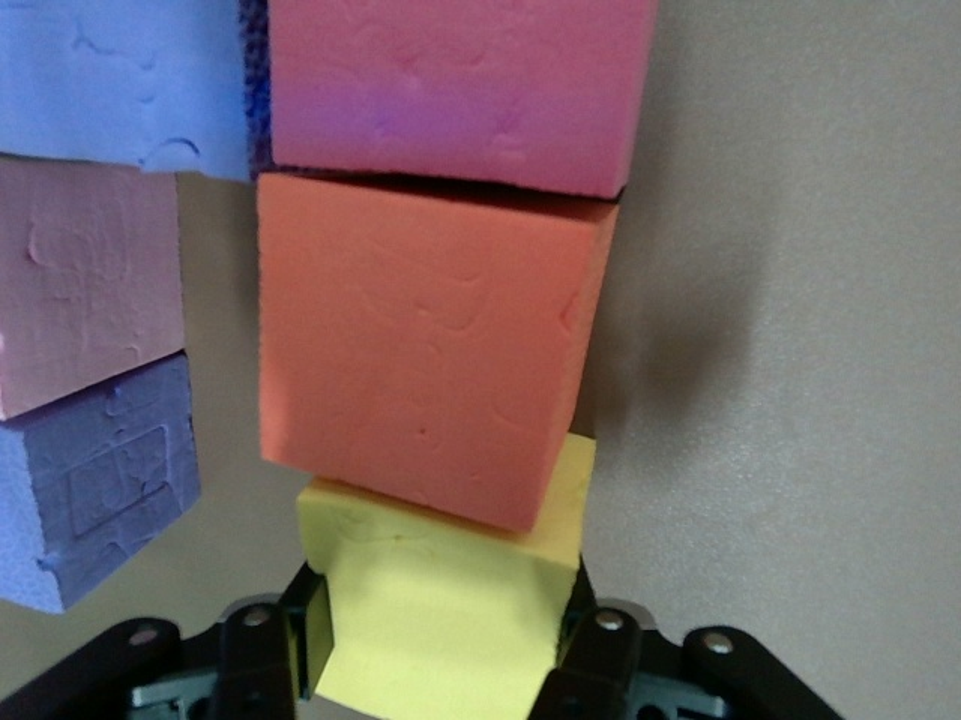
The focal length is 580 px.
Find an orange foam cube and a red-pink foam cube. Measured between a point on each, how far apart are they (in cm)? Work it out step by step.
Orange foam cube: pixel (428, 360), depth: about 10.5 cm
Red-pink foam cube: pixel (458, 83), depth: about 8.9 cm
Offset across the image: about 4.3 cm
Depth offset = 10.5 - 8.9 = 1.6 cm
Straight-line distance = sqrt(offset across the image^2 + depth offset^2) = sqrt(4.3^2 + 1.6^2) = 4.6 cm
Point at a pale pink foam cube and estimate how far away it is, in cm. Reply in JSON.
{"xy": [83, 285], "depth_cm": 15.0}
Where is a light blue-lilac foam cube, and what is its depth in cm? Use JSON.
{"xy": [120, 75], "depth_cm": 10.4}
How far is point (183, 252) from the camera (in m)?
0.181
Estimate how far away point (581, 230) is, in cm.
9.2
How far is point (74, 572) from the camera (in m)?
0.163
